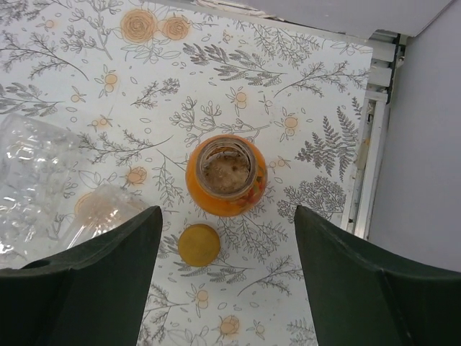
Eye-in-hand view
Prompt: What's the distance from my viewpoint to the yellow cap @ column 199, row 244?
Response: around 26.8 cm

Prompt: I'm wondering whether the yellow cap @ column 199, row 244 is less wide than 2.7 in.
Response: yes

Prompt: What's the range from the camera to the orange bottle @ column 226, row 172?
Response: around 17.9 cm

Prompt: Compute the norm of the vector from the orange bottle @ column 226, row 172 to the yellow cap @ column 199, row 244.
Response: around 11.5 cm

